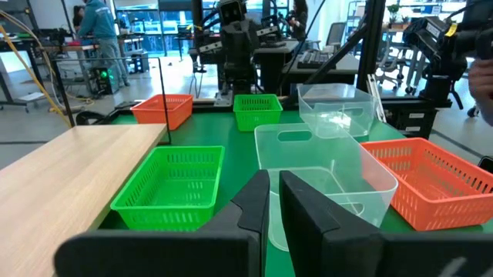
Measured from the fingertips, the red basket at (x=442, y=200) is 0.26 meters away.
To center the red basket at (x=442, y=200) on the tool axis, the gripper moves 0.20 meters right and 0.10 meters down.
